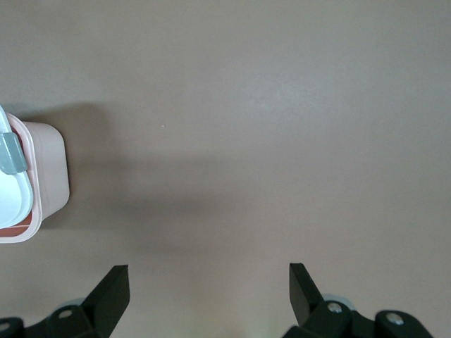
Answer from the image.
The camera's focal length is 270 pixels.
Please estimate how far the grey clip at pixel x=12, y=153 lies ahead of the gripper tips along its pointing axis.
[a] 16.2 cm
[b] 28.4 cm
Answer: [b] 28.4 cm
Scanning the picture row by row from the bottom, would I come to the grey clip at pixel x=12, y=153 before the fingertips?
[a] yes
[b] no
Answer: [b] no
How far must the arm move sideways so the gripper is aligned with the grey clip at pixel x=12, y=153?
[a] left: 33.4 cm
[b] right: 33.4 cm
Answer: [a] left: 33.4 cm
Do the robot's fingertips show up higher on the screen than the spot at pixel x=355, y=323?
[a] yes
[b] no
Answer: [a] yes
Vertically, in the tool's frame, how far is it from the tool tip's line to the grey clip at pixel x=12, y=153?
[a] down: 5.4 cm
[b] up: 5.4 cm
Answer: [b] up: 5.4 cm
